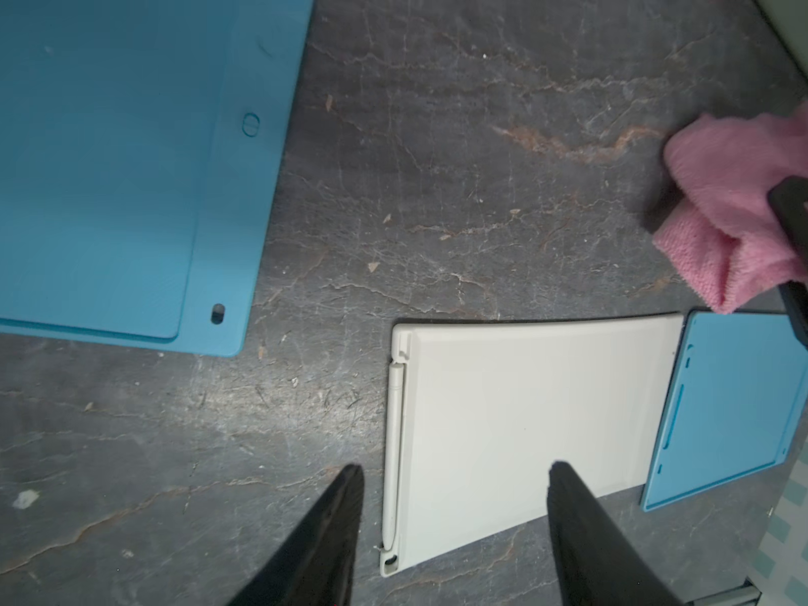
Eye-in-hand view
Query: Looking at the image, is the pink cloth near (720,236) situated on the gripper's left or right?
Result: Right.
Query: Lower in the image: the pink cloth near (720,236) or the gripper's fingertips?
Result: The gripper's fingertips.
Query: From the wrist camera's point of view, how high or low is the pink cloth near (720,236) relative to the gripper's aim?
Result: Up 2.3 cm.
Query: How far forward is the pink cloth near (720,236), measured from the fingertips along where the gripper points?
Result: 14.2 cm.
